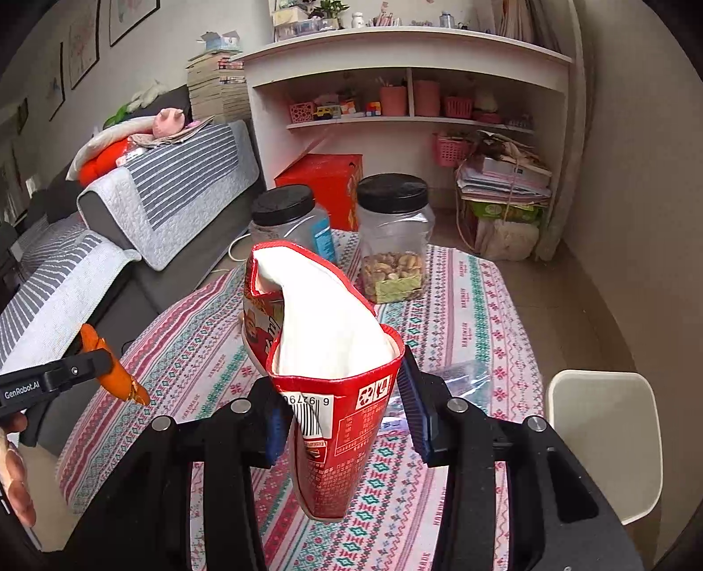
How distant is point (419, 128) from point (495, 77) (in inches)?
16.52

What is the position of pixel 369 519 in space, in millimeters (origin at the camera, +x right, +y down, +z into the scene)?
(17, 217, 184)

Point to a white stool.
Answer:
(604,441)

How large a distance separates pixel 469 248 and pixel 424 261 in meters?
0.66

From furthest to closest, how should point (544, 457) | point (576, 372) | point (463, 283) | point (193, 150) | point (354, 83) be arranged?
point (354, 83), point (193, 150), point (463, 283), point (576, 372), point (544, 457)

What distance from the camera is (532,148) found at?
68.0 centimetres

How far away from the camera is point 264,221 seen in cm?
33.5

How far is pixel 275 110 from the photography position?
822mm

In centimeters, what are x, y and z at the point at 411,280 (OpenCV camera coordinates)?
(8.5, -0.8, 38.1)

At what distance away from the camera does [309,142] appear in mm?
1062

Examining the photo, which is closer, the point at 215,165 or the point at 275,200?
the point at 275,200

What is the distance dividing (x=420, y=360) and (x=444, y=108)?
952 mm

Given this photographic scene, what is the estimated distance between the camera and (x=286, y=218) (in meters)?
0.33

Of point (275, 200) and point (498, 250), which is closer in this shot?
point (275, 200)

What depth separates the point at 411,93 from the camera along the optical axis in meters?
0.79

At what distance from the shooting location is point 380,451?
9.43 inches

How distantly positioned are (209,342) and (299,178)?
683 millimetres

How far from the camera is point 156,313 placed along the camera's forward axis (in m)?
0.69

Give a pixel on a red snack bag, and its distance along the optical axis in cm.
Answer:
(332, 383), 8.0 cm
